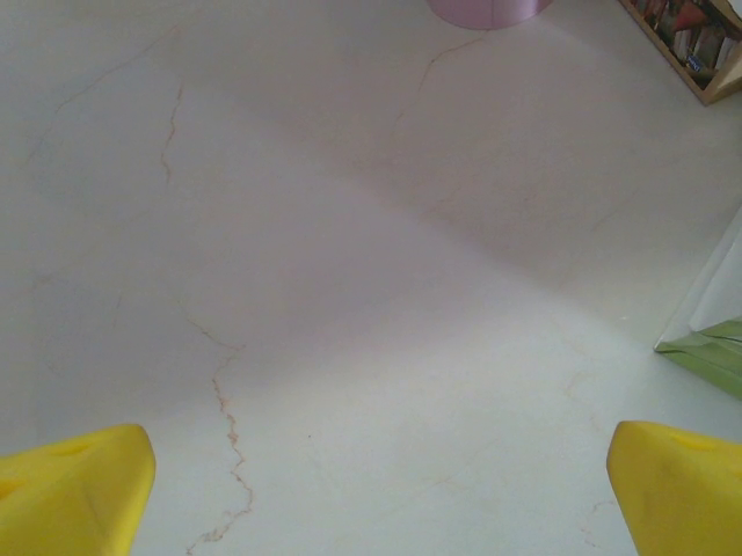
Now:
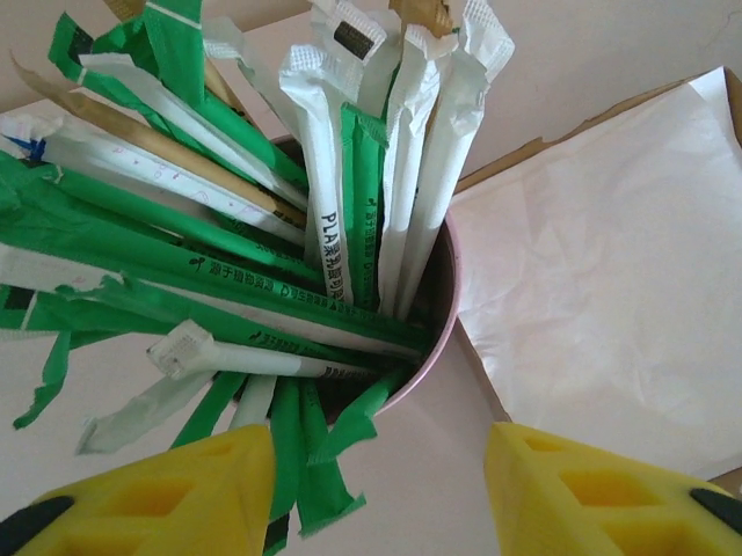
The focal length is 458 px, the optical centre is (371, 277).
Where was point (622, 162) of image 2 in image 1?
out of view
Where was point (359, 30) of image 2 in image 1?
out of view
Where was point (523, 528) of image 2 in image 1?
on the gripper
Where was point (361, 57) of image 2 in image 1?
out of view
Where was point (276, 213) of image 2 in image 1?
out of view
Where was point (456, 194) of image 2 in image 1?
out of view
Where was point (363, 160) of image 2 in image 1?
out of view
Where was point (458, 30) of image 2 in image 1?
out of view
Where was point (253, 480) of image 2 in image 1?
on the gripper
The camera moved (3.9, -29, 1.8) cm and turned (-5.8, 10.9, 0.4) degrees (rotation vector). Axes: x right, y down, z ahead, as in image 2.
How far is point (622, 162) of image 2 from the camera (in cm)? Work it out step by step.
In image 1: out of view, so can't triangulate
Depth ≈ 27.1 cm
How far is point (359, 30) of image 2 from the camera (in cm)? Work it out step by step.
In image 1: out of view, so can't triangulate
Depth ≈ 10.5 cm
